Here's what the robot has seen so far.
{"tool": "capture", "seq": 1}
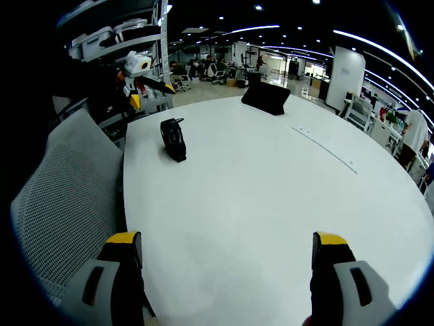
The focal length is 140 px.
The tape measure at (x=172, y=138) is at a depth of 321 mm.
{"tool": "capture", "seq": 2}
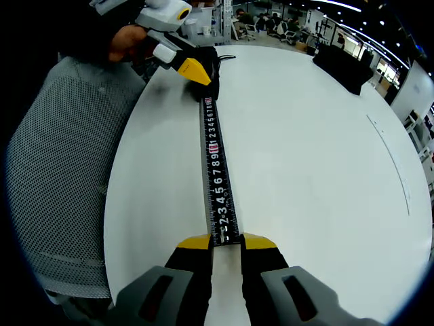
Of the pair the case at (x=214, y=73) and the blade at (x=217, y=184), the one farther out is the case.
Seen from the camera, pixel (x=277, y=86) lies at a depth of 255 mm.
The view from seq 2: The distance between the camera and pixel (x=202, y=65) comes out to 175 mm.
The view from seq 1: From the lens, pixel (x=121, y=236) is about 83 mm away.
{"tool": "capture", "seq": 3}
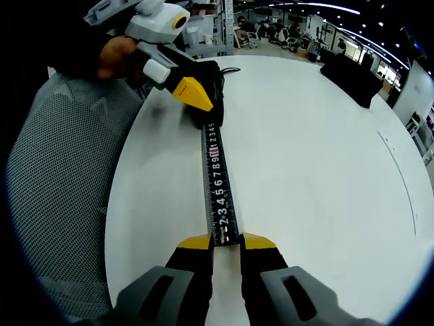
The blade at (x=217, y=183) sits 142 mm from the camera.
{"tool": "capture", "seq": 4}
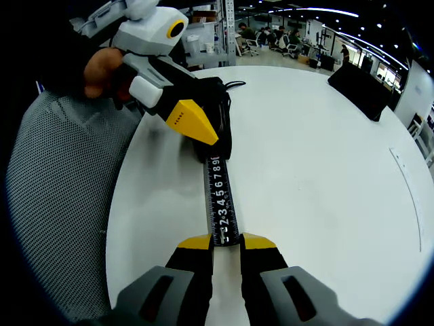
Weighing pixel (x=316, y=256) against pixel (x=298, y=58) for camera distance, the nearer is pixel (x=316, y=256).
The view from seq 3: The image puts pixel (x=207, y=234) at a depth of 102 mm.
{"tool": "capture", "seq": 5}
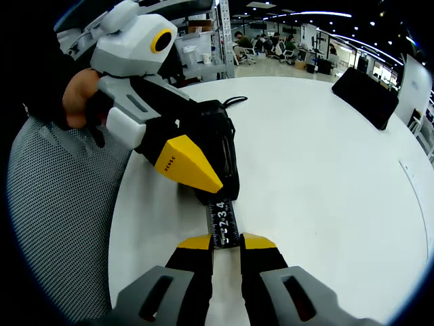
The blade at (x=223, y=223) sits 117 mm from the camera.
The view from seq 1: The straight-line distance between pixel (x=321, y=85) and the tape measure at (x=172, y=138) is 5550 mm.
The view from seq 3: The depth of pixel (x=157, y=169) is 173 mm.
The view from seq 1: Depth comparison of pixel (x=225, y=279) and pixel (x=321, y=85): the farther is pixel (x=321, y=85).
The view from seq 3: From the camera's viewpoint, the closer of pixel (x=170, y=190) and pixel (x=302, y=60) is pixel (x=170, y=190).
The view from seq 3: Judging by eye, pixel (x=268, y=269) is 61 mm from the camera.
